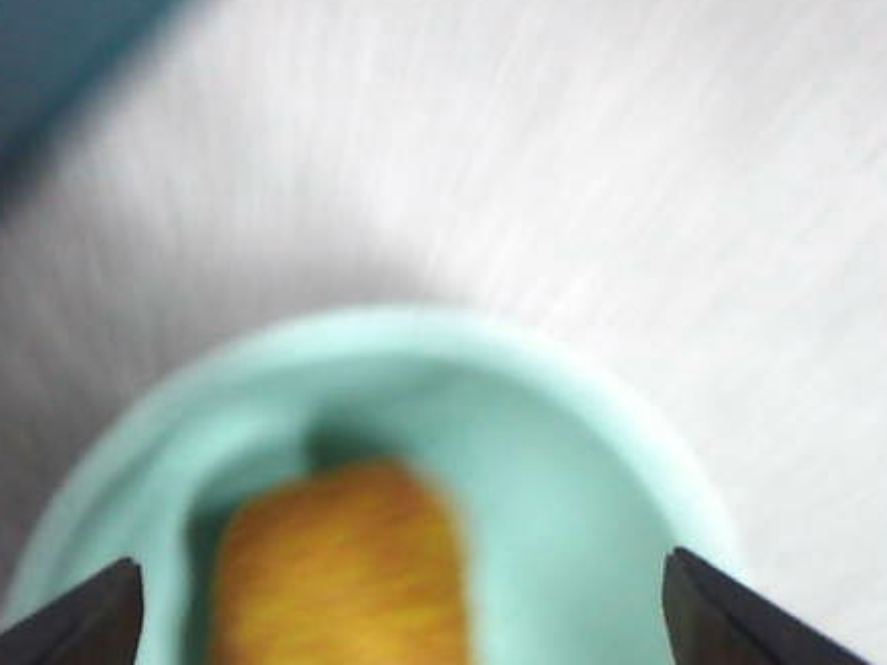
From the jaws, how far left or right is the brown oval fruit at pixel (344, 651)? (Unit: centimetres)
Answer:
1.1 cm to the left
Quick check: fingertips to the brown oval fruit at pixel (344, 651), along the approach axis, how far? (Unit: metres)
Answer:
0.020 m
